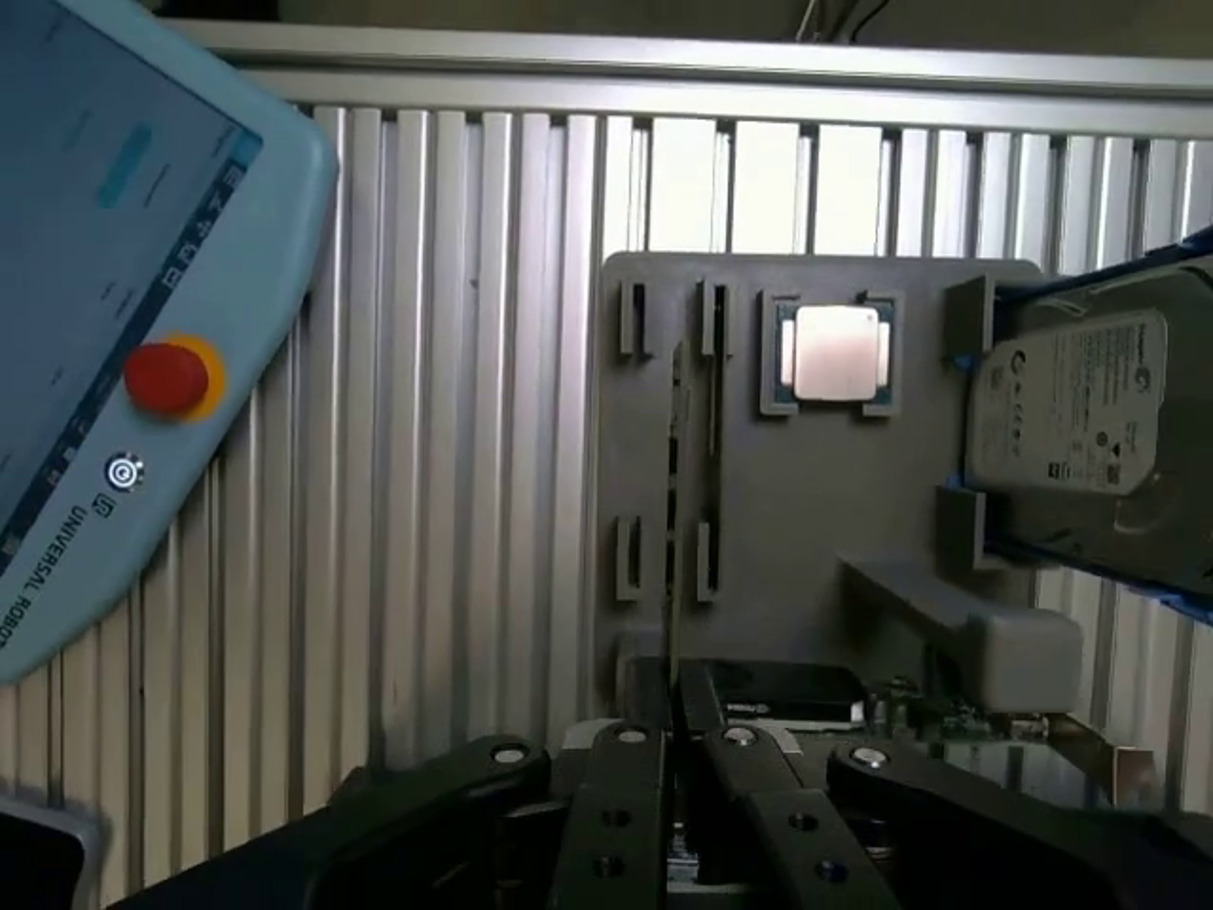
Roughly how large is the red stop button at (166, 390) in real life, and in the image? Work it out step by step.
Actual size ≈ 2.9 cm
Edges: (166, 344), (166, 416)
Apparent size = 416 - 344 = 72 px
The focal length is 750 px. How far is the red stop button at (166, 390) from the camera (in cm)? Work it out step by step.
Depth = focal length × actual size / apparent size = 750 × 2.9 / 72 = 30.2 cm
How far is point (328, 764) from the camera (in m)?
0.364
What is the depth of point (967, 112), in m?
0.353
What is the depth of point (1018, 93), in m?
0.354
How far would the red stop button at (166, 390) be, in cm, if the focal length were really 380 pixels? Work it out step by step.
Depth = focal length × actual size / apparent size = 380 × 2.9 / 72 = 15.3 cm
